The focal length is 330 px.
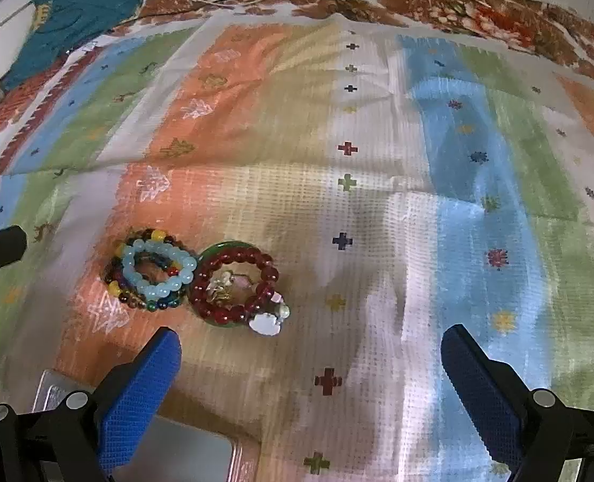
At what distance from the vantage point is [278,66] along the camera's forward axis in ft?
1.39

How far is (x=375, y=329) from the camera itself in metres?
0.23

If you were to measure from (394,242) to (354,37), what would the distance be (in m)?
0.39

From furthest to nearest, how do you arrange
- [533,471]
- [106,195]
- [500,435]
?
[106,195]
[500,435]
[533,471]

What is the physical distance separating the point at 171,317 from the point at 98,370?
0.272 feet

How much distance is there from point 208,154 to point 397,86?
26.0 centimetres

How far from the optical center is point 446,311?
237 millimetres

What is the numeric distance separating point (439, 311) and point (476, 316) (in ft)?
0.11

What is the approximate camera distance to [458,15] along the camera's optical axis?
537 mm

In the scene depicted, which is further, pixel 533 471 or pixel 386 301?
pixel 386 301

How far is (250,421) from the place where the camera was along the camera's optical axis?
0.675 feet

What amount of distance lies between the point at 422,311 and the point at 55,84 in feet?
2.51

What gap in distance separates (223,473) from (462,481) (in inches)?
6.53

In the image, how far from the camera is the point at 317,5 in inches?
22.01

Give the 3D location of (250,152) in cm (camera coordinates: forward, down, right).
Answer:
(32.9, -9.1, -4.8)

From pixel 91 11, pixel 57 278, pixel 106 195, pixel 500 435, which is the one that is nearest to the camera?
pixel 500 435

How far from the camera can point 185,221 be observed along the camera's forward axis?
0.978 ft

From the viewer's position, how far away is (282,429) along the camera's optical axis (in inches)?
7.82

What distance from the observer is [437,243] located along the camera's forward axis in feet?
0.87

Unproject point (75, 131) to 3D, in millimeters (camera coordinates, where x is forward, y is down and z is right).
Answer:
(384, -160, -329)

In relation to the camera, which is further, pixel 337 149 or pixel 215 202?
pixel 337 149

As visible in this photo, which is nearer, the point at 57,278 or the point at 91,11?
the point at 57,278

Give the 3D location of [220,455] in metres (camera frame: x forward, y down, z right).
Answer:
(0.135, 0.106, -0.040)
